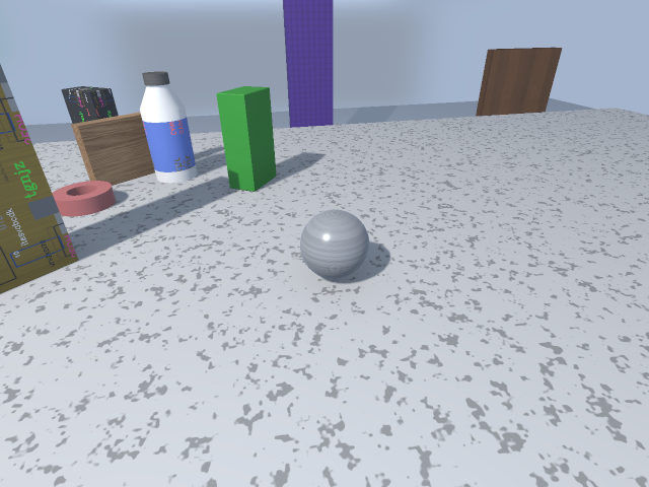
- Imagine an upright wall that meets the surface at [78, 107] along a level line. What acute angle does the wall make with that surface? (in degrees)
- 0°
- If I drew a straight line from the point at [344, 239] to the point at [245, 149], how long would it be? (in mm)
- 235 millimetres
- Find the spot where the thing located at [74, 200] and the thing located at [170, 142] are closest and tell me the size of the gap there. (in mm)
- 65 millimetres
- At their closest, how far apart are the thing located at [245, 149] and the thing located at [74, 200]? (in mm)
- 137 millimetres
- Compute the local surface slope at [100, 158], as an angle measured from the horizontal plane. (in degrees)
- 90°
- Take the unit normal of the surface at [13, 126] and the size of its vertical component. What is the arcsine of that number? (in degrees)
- 0°
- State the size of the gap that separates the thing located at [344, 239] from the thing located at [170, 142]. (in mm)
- 273 millimetres
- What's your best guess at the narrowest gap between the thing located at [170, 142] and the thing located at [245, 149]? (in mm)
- 71 millimetres
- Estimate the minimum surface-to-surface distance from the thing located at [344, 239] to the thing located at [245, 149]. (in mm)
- 179 millimetres
